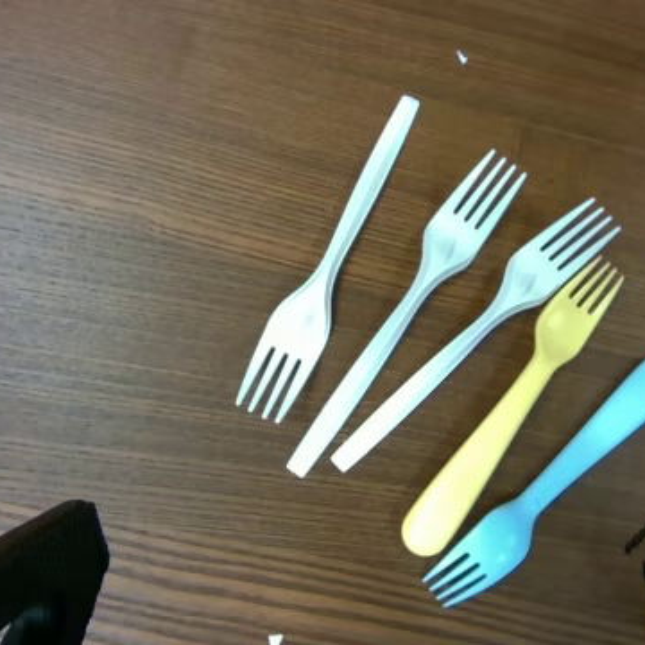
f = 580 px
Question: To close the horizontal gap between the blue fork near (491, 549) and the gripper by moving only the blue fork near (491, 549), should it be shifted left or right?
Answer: left

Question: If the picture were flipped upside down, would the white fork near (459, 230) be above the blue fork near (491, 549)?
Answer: no

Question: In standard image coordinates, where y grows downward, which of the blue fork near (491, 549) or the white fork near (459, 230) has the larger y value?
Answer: the blue fork

